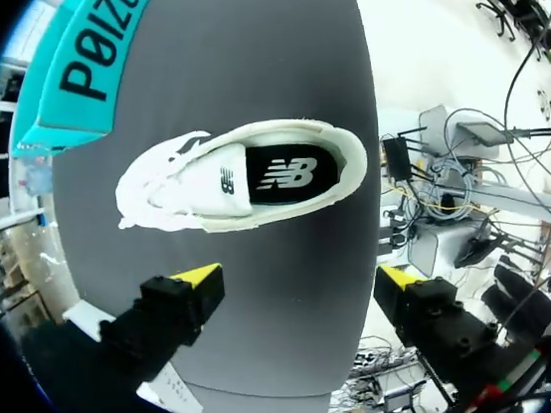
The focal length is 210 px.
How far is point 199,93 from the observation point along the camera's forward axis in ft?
0.772

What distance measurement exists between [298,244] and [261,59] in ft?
0.807

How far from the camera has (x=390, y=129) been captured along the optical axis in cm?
82.7

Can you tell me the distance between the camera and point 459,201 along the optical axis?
0.708m

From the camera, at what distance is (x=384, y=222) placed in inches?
34.31

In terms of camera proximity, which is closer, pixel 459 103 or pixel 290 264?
pixel 290 264

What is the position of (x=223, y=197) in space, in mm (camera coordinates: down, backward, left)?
(-7, -169, 43)

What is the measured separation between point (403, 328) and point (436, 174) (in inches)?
41.10

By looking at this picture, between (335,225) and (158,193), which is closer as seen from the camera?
(158,193)

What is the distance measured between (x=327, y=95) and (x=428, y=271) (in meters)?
0.924

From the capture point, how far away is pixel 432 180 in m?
0.790

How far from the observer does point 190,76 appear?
23.1cm

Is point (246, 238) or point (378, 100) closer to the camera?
point (246, 238)

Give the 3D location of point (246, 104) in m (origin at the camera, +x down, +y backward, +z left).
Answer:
(-0.124, -0.235, 0.038)

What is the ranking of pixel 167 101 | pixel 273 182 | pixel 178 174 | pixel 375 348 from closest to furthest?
pixel 178 174
pixel 273 182
pixel 167 101
pixel 375 348

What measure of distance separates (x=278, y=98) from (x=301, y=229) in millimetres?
165

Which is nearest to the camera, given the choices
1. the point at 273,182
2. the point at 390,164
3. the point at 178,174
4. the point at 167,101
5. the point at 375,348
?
the point at 178,174

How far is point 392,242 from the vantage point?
34.35 inches

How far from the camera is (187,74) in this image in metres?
0.231

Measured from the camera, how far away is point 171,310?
0.205ft

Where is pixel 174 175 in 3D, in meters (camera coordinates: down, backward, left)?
(-0.027, -0.175, 0.093)

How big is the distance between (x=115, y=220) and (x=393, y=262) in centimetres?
111.2

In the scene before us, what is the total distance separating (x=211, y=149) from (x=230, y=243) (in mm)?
141
